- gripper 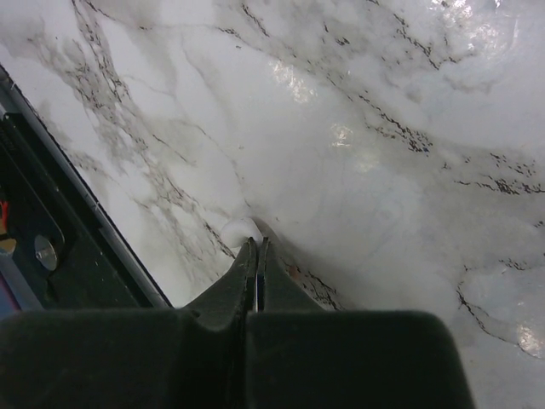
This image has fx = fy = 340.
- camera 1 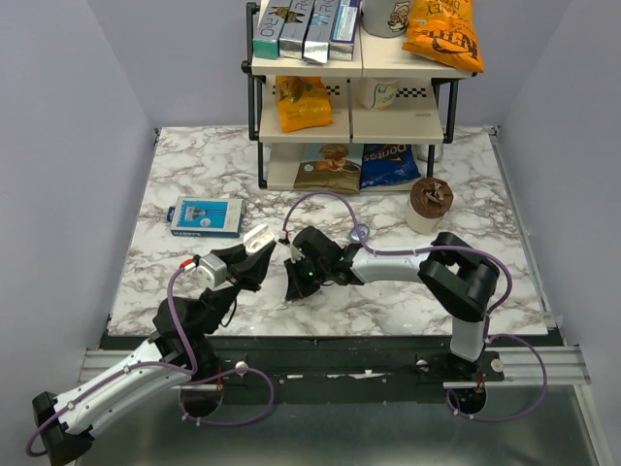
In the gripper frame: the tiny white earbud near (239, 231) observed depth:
6.4 inches
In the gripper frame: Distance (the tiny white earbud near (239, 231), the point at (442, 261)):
3.5 inches
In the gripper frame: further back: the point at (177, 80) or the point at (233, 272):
the point at (177, 80)
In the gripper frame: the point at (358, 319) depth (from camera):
1.3 inches
